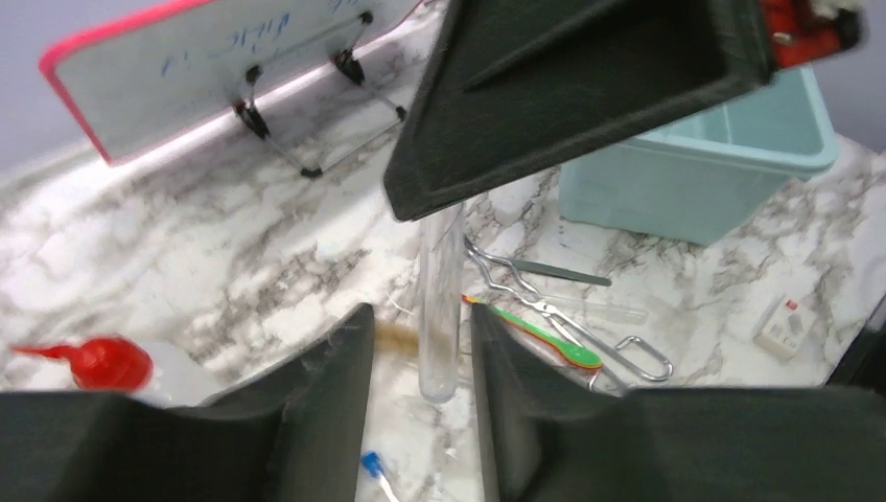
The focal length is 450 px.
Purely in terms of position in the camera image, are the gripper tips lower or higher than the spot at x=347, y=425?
higher
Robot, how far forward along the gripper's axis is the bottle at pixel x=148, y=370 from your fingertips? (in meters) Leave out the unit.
0.043
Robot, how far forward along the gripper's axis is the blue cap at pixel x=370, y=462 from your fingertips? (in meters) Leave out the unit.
0.021
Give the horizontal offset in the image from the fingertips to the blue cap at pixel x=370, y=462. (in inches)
left by 2.0
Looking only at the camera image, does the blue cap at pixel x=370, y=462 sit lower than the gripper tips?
yes
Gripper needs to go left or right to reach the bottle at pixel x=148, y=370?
left
